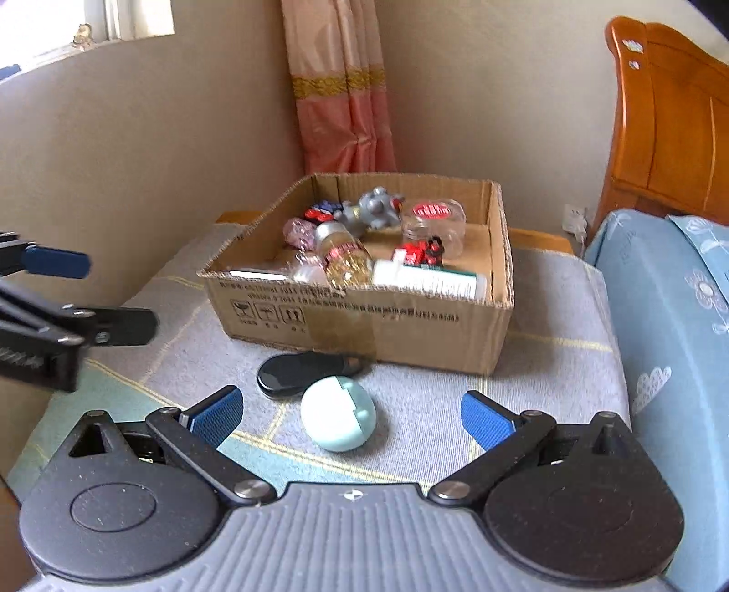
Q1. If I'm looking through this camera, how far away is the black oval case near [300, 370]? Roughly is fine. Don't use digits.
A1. Twenty-seven centimetres.

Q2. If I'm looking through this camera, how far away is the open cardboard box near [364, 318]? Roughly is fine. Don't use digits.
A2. Twenty-five centimetres.

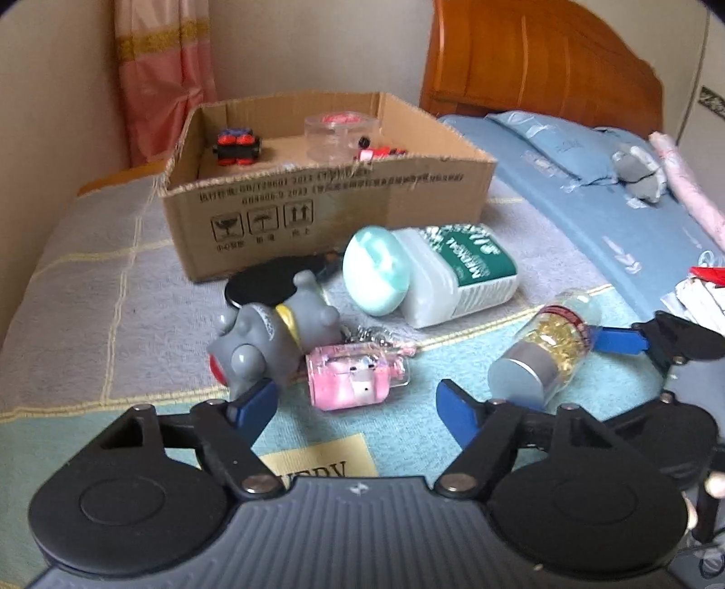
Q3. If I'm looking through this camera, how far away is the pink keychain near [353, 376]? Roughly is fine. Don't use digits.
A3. Sixteen centimetres.

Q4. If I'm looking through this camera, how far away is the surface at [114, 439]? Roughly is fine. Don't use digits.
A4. Seven centimetres.

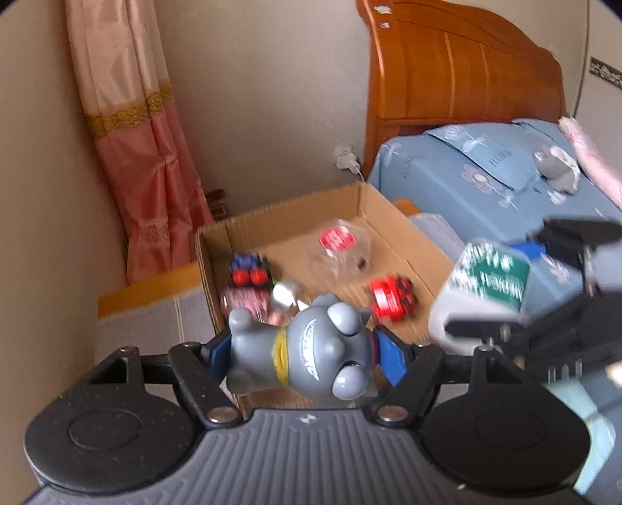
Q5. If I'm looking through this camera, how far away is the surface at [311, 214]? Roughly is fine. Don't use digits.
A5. Forty-one centimetres.

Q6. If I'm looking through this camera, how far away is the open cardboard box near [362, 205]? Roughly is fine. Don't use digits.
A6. Forty-four centimetres.

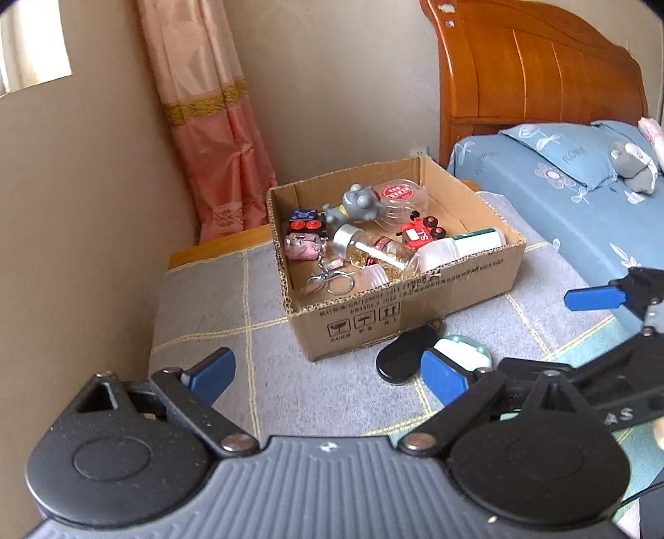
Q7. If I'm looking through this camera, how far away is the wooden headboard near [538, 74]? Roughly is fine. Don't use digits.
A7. Eighty-four centimetres.

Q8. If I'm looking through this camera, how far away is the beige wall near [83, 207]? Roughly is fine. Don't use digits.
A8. Thirty-two centimetres.

